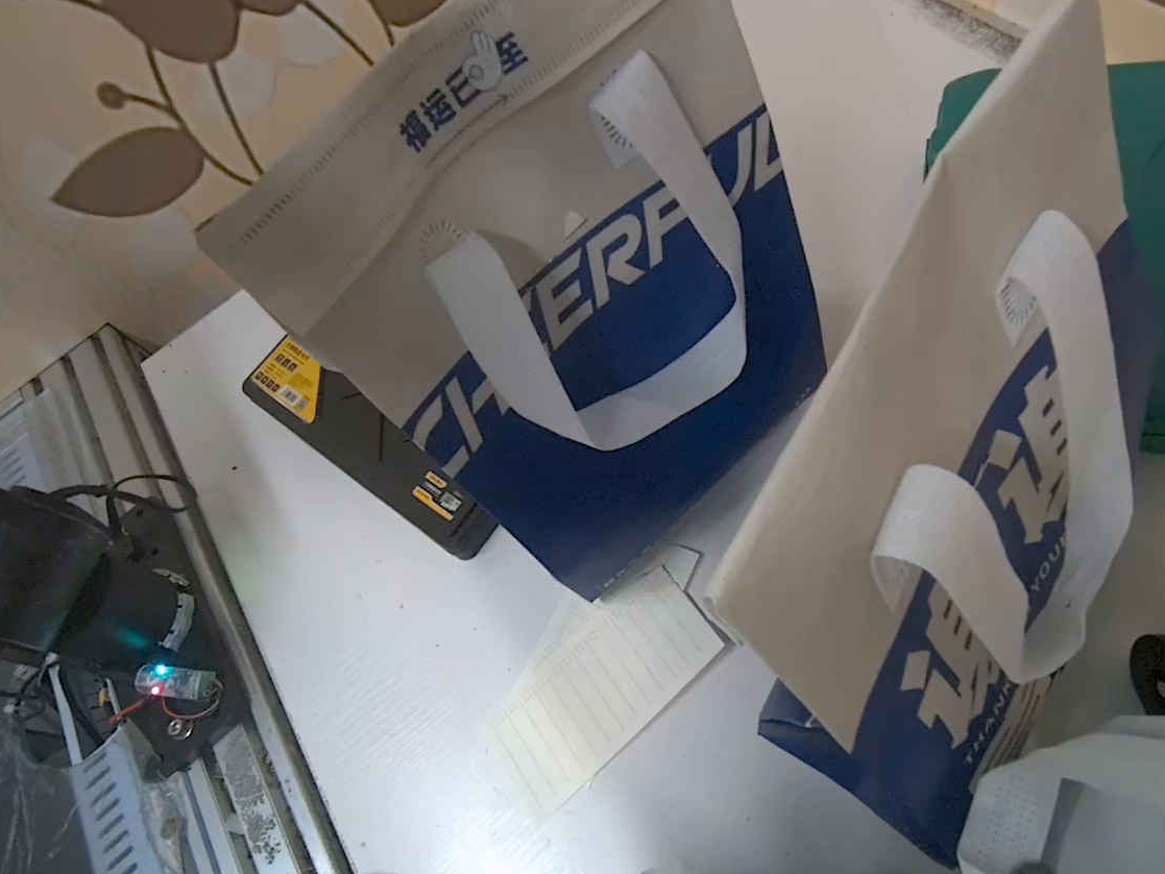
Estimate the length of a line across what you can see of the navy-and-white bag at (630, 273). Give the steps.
Real size ≈ 25.0 cm
Edge pixels: (406, 37), (774, 424)
Size in the image = sqrt((774 - 406)^2 + (424 - 37)^2) = 534 px
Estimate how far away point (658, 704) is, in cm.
39.5
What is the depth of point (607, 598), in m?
0.426
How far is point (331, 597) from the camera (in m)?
0.472
